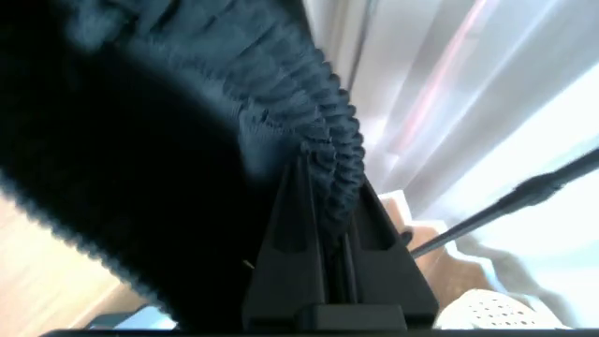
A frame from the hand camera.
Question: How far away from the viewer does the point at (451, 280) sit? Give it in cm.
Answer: I'd estimate 115.1 centimetres.

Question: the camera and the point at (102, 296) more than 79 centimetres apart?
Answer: Yes.

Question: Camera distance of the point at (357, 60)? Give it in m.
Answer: 0.801 metres.

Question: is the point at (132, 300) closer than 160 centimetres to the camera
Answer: Yes.

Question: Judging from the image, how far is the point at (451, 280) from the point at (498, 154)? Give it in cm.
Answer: Close to 64.2 centimetres.

